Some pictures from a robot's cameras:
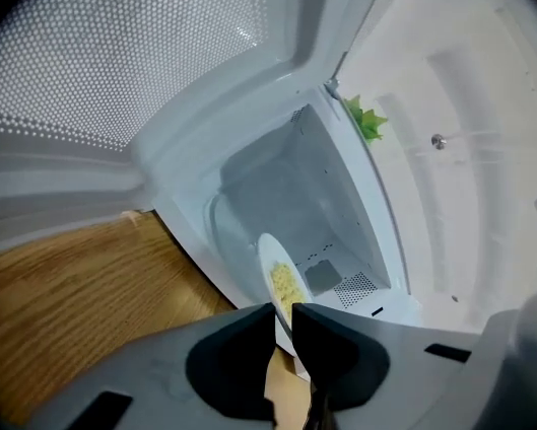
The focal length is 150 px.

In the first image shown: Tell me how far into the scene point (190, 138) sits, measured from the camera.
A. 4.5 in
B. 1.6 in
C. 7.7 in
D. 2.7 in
A. 4.5 in
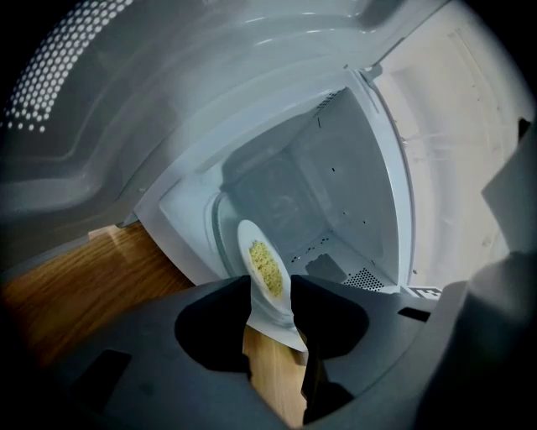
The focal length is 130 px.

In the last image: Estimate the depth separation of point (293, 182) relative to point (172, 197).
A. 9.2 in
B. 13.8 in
A. 9.2 in
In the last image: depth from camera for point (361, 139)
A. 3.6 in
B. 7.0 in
A. 3.6 in
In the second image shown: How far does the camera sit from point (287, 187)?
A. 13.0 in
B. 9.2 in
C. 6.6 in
A. 13.0 in
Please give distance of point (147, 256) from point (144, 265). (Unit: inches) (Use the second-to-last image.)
0.4 in
